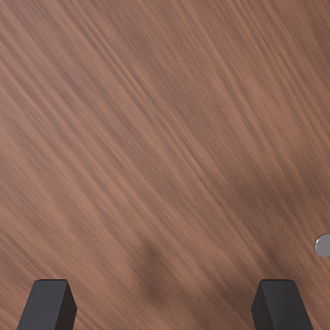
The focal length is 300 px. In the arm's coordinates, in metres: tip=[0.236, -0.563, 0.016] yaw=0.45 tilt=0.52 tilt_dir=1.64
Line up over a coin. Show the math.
Coin: at (325, 244)
Going straight down, the gripper lands at: (132, 207)
Offset right in the picture ≈ 0.161 m
Offset up in the picture ≈ -0.043 m
Picture right, in the arm's axes = (cos(yaw), sin(yaw)) = (cos(0.45), sin(0.45)) = (0.900, 0.435)
Picture up, in the arm's axes = (-sin(yaw), cos(yaw)) = (-0.435, 0.900)
Move = offset right · picture right + offset up · picture up = 0.161 · (0.900, 0.435) + (-0.043) · (-0.435, 0.900) = (0.164, 0.031) m
New position = tip + move = (0.236, -0.563) + (0.164, 0.031) = (0.400, -0.532) m
Distance to move = √(0.164² + 0.031²) = 0.167 m
Lined up to begin with (within 0.02 m)? 0.167 ≥ 0.02, so no
